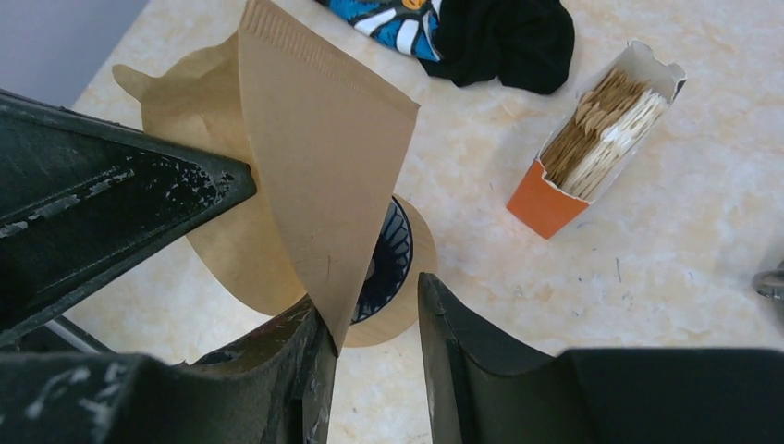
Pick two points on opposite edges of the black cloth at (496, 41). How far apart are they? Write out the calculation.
Actual span ≈ 15.9 cm
Edges: (433, 36), (572, 49)
Apparent span = sqrt((572 - 433)^2 + (49 - 36)^2) = 140 px
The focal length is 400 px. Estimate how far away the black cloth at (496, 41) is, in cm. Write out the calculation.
Distance from the camera = focal length * actual span / apparent span = 400 * 15.9 / 140 = 45.4 cm
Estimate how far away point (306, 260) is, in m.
0.12
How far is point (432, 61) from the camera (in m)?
0.47
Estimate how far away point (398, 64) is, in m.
0.50
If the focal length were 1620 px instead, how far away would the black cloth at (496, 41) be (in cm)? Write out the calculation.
Distance from the camera = focal length * actual span / apparent span = 1620 * 15.9 / 140 = 184.0 cm
